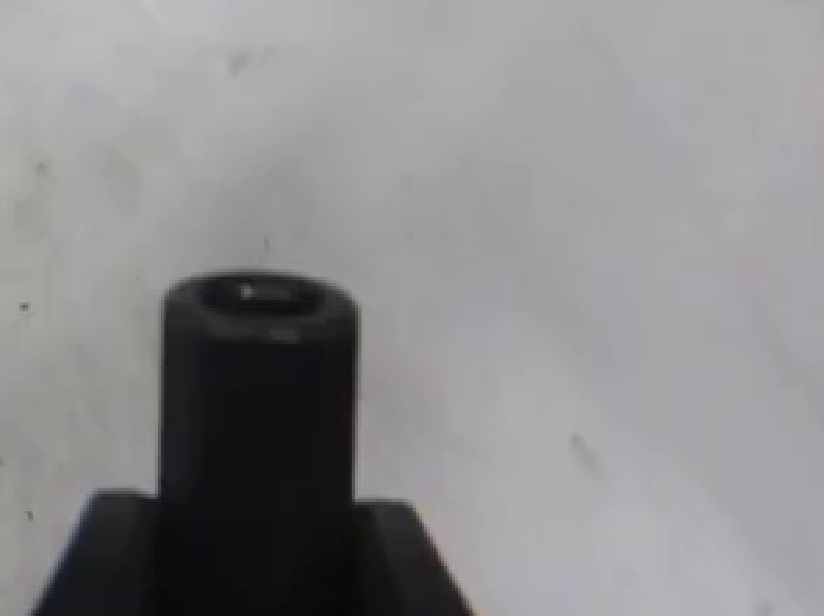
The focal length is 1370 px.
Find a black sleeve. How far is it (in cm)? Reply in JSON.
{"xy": [253, 423], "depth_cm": 10.3}
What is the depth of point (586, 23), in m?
0.45
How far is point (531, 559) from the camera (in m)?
0.32
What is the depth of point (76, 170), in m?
0.34
